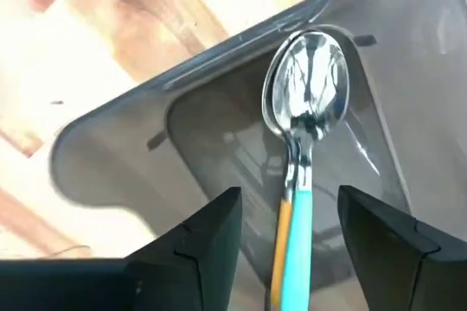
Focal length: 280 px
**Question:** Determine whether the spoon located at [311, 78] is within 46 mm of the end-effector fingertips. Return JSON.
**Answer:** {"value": false}

